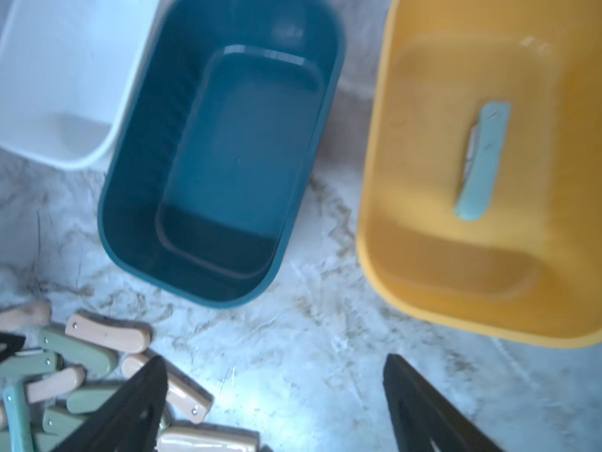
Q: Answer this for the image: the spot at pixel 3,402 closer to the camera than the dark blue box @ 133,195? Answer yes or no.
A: No.
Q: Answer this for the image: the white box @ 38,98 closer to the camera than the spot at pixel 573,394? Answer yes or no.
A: No.
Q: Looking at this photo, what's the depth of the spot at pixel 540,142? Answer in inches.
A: It's 9.2 in away.
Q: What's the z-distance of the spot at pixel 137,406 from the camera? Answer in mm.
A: It's 72 mm away.
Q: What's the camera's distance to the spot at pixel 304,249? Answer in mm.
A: Close to 246 mm.
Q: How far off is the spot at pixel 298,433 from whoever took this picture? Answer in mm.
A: 234 mm, roughly.
